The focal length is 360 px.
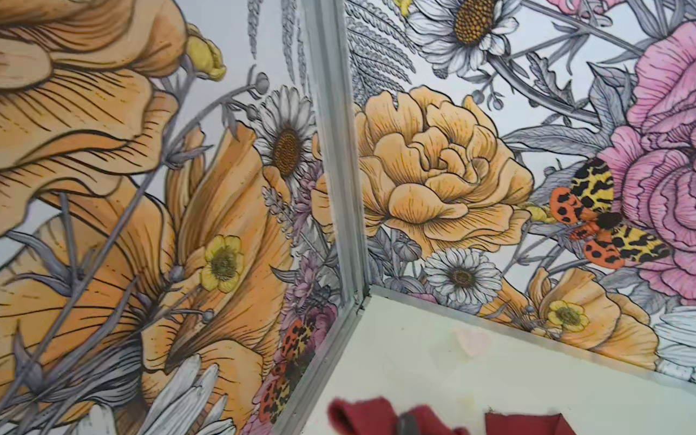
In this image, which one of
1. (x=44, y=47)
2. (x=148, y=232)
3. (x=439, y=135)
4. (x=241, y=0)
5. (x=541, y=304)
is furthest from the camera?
(x=541, y=304)

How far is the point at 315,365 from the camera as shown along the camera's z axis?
0.605 meters

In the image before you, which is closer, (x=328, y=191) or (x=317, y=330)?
(x=328, y=191)

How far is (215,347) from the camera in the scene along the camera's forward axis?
1.349 feet

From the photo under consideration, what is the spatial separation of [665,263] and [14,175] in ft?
2.021

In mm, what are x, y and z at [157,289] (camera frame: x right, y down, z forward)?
(-160, 58, 333)

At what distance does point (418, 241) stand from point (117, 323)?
0.412m

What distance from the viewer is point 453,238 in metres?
0.553

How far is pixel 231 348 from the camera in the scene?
43.4cm

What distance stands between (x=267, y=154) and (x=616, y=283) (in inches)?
18.87

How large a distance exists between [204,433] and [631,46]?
0.579 m

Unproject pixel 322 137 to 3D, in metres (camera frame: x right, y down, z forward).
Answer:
(-0.032, -0.101, 0.510)

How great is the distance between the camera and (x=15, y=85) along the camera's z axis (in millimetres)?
231

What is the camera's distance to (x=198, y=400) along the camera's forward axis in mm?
403

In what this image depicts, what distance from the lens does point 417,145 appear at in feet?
1.627

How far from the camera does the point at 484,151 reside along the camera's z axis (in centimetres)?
45.2

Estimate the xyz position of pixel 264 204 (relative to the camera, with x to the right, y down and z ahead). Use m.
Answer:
(-0.093, -0.013, 0.437)

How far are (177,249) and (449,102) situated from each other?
332mm

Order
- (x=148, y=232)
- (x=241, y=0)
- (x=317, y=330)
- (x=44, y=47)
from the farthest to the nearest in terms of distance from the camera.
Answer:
(x=317, y=330) > (x=241, y=0) > (x=148, y=232) > (x=44, y=47)

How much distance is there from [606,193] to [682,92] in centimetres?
12.0

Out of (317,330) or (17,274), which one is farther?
(317,330)

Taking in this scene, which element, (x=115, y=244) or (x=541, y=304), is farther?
(x=541, y=304)

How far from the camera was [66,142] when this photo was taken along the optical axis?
0.256 meters
